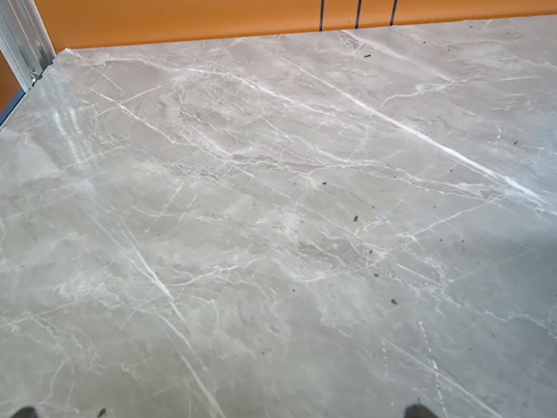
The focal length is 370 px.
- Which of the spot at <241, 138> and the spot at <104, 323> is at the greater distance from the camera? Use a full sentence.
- Depth comparison of the spot at <241, 138> and the spot at <104, 323>: the farther is the spot at <241, 138>.
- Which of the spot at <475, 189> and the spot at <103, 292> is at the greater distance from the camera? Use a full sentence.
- Depth comparison of the spot at <475, 189> and the spot at <103, 292>: the farther is the spot at <475, 189>.
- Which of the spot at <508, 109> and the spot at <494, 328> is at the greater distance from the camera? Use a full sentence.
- Depth comparison of the spot at <508, 109> and the spot at <494, 328>: the farther is the spot at <508, 109>.
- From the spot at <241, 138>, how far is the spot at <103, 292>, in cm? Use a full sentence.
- The spot at <103, 292> lies at a distance from the spot at <241, 138> of about 14.4 centimeters.
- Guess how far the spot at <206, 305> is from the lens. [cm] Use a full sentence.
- From the viewpoint of this photo, the spot at <206, 305> is 19.3 centimeters away.
